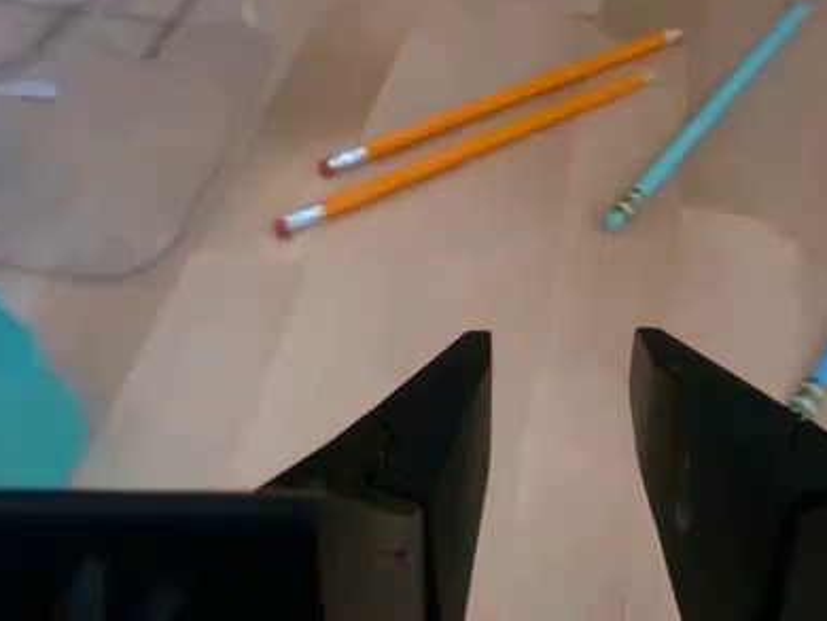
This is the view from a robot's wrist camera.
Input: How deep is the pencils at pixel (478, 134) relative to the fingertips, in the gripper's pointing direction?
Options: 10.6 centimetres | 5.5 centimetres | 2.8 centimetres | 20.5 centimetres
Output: 20.5 centimetres
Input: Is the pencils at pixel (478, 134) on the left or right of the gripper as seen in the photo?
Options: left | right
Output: left
